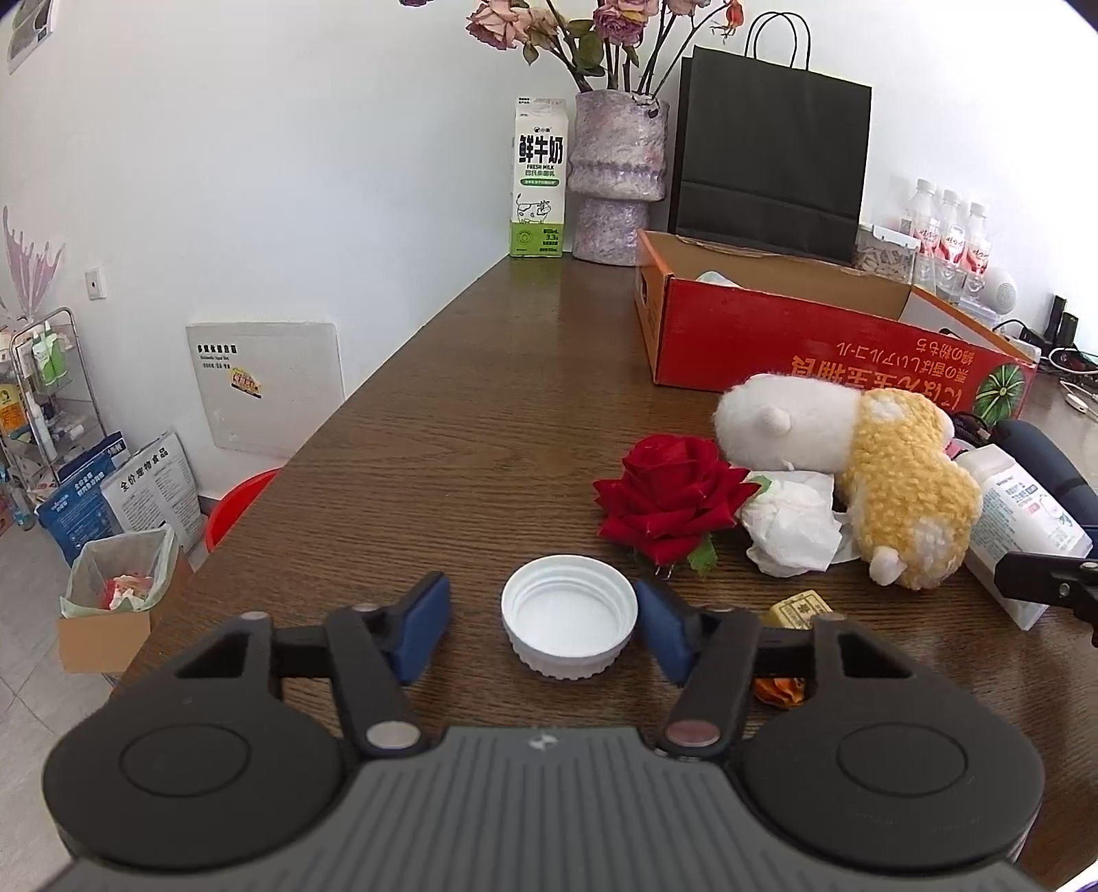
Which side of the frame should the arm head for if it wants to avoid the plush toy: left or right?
Left
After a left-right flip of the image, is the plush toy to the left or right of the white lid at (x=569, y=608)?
Left
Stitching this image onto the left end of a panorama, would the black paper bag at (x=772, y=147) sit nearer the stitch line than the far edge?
Yes
